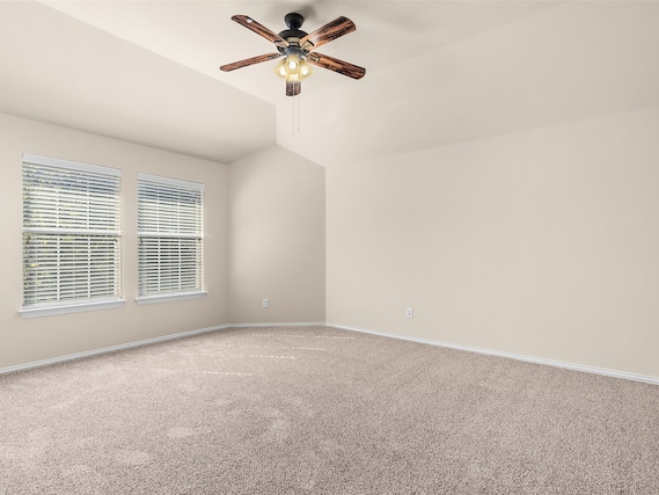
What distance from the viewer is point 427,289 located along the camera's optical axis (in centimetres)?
452

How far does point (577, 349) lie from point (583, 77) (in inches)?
94.4

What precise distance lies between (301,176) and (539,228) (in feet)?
10.1

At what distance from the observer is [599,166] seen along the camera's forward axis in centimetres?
344

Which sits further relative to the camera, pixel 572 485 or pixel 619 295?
pixel 619 295

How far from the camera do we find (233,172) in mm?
5517

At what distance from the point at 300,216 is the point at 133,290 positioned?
237cm

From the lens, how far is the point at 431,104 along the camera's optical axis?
3.80 m

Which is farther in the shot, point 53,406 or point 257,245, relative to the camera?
point 257,245

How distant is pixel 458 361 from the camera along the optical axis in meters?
3.83

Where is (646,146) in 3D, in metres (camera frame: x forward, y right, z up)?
(3.24, 2.67, 0.85)

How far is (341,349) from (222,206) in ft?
8.97

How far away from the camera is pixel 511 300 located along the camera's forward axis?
3.94 meters

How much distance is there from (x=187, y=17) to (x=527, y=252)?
12.0 ft

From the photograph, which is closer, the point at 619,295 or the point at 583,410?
the point at 583,410

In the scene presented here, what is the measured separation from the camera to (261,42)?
2952mm

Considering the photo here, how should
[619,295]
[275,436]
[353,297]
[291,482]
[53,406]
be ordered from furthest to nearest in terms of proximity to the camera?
[353,297] → [619,295] → [53,406] → [275,436] → [291,482]

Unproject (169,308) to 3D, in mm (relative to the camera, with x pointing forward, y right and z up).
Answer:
(4742, -2063, -791)

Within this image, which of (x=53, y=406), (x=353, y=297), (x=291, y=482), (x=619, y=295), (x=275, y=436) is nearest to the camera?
(x=291, y=482)

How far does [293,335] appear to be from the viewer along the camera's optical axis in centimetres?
487

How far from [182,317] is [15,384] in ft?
6.41

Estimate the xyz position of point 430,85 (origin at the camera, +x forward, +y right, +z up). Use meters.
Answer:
(3.53, 0.94, 1.52)

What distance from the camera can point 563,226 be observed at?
11.9 ft
